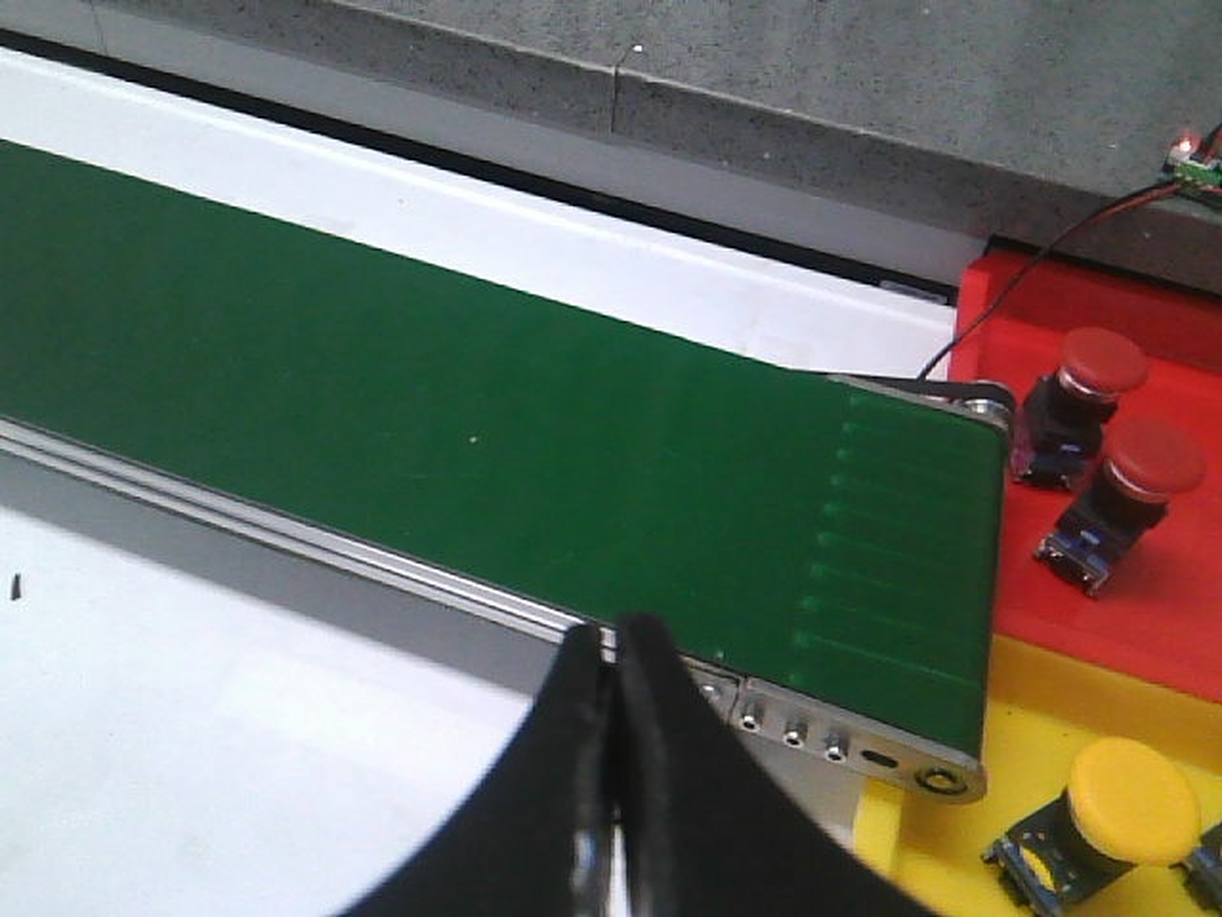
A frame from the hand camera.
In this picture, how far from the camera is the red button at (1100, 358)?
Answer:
about 415 mm
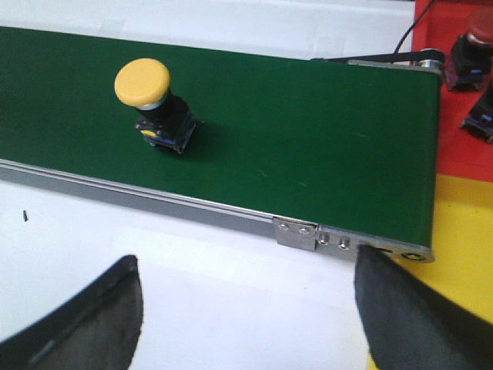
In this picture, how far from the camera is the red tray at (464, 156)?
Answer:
about 352 mm
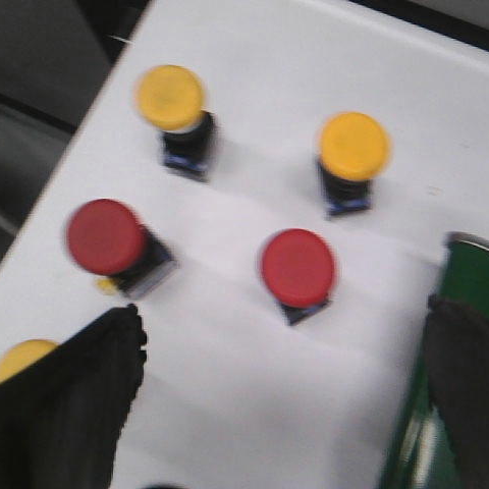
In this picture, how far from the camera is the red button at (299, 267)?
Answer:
about 239 mm
